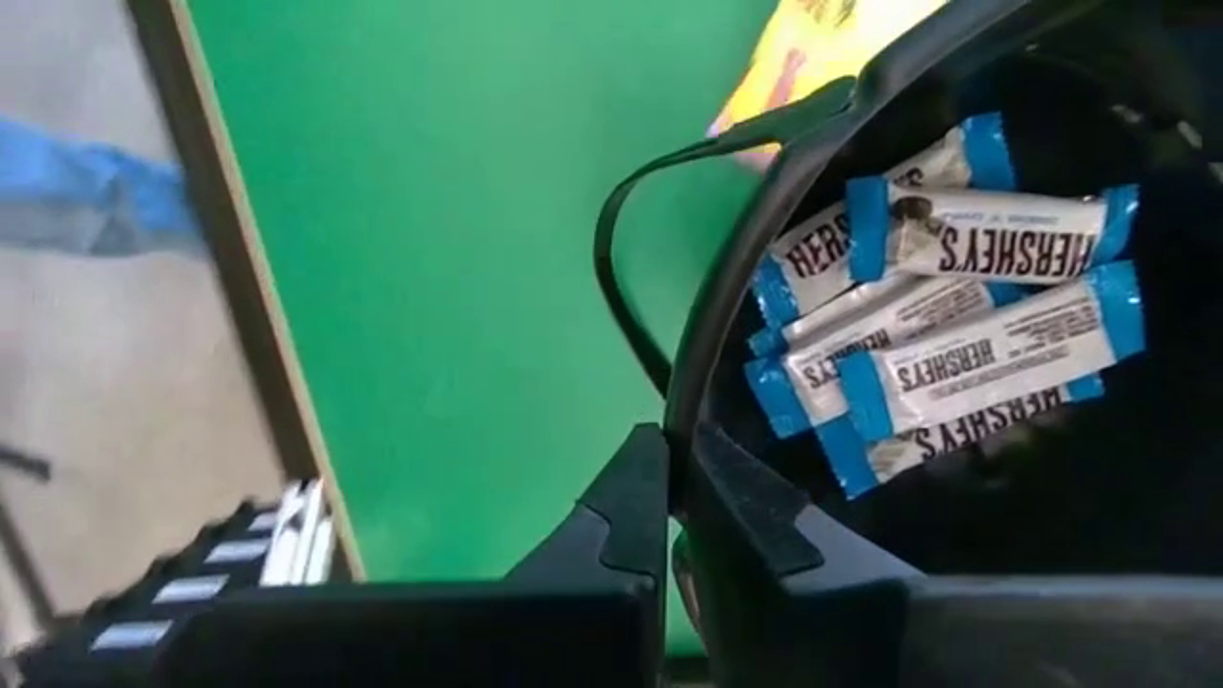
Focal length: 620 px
Prompt: Which side edge of the image, right or left, would the yellow packet seen at (826,35) reach if pushed sideways along the longest route out?
Response: left

Prompt: If the yellow packet seen at (826,35) and the thin blue-edged packet seen at (1059,335) swapped places, which way would the thin blue-edged packet seen at (1059,335) have to move across the image, left or right?
Response: left

Prompt: With image x growing to the right, if the target is the white-blue candy packet seen at (792,379) and the gripper is at the thin blue-edged packet seen at (1059,335), is the error (target x minus gripper x) positive or negative?
Response: negative

